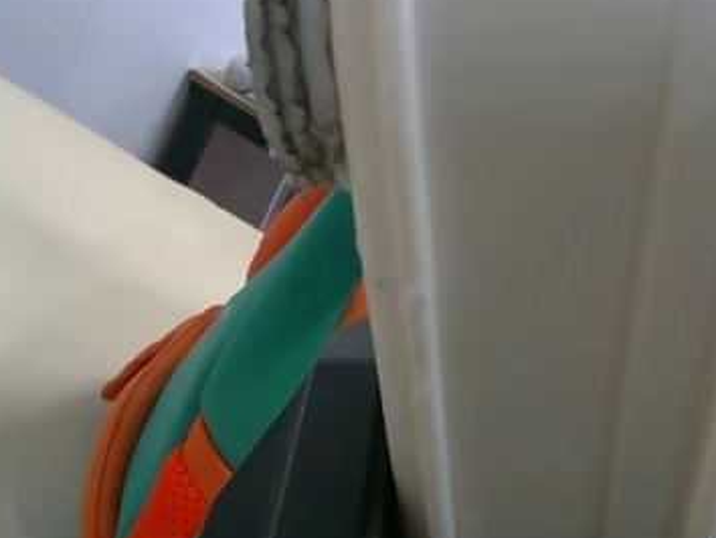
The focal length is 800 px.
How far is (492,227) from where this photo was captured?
5.6 centimetres

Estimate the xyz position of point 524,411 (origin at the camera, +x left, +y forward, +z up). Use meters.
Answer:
(-0.012, 0.058, -0.011)

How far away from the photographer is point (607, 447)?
0.189 ft

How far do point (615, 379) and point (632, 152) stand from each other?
1.6 centimetres

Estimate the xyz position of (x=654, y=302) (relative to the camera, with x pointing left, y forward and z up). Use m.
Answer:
(-0.021, 0.054, -0.002)

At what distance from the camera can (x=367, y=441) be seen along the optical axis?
0.064 metres

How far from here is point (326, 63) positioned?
0.063 meters

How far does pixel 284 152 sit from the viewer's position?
0.215 ft

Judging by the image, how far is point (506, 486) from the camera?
0.198 ft

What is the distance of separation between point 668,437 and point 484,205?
0.072 feet

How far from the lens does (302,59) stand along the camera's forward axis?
6.4 centimetres

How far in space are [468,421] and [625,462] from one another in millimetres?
12

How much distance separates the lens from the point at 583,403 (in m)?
0.057

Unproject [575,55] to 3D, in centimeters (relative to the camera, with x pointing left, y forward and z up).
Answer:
(-1.5, 5.6, 1.5)

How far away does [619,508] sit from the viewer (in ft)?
0.195
